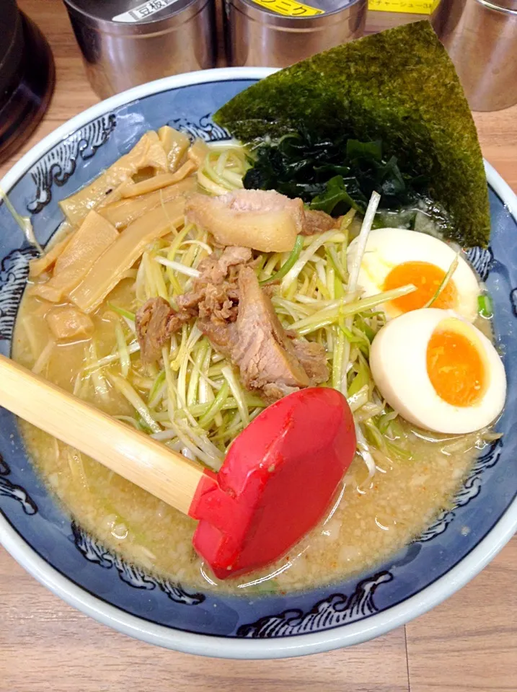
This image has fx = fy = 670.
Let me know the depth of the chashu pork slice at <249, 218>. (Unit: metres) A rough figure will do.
0.26 m.
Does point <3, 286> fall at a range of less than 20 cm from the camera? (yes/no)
No.
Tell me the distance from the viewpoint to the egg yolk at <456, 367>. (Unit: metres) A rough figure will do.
0.25 m.
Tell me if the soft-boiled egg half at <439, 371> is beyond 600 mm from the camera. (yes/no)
No.
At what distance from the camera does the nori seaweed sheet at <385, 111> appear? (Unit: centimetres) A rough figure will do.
28 cm.
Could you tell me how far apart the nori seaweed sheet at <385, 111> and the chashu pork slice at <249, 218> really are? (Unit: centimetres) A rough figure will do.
7 cm.
